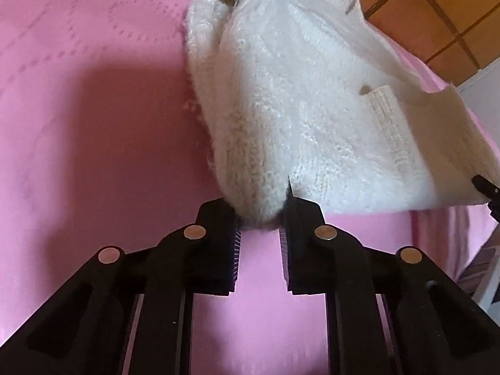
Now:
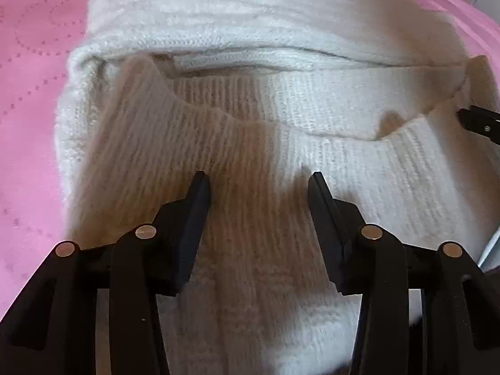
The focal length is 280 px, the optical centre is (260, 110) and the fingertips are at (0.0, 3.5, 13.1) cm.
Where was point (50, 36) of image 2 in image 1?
[107, 41]
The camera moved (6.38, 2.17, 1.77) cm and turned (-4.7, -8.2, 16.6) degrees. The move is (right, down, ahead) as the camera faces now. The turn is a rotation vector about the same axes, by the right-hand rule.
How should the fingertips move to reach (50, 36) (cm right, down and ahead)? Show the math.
Match in image 1: (107, 41)
Lens distortion: too large to triangulate
Depth ≈ 15.4 cm
Right of the camera ≈ -15.2 cm
Down from the camera ≈ -5.3 cm
Offset = (right, down, depth) − fingertips = (-15.2, -5.3, 15.4) − (0.0, 3.5, 13.1) = (-15.2, -8.8, 2.3) cm
Would closing now pinch that exact spot? no
